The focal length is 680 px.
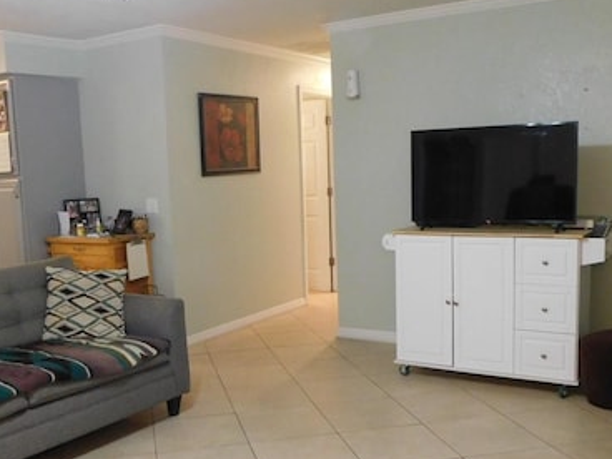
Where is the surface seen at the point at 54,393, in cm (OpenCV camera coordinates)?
(-115, 74, 297)

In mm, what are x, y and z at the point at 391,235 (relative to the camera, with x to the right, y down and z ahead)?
(533, 41, 4306)

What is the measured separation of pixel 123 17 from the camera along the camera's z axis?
452 centimetres

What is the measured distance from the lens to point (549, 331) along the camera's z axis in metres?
3.87

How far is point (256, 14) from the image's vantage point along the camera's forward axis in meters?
4.57

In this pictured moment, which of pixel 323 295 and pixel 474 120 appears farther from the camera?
pixel 323 295

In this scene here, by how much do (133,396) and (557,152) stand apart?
2.68 meters

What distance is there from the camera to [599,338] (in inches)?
150

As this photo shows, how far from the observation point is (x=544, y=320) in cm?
388

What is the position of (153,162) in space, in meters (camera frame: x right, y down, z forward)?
(-1.14, -0.50, 5.03)

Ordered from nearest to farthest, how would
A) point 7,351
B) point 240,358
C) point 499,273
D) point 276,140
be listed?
point 7,351 → point 499,273 → point 240,358 → point 276,140

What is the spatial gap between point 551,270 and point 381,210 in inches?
58.0

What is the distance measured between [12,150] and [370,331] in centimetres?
302

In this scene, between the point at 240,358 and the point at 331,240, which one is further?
the point at 331,240

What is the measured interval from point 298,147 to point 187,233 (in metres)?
1.65

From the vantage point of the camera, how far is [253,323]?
19.0ft

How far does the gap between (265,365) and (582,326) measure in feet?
6.64

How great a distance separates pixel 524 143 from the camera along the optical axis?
4001 mm

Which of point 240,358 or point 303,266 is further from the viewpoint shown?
point 303,266

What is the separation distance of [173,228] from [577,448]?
10.0 ft

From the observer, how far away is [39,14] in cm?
430

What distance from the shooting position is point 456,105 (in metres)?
4.71

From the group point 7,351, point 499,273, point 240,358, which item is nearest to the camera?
point 7,351
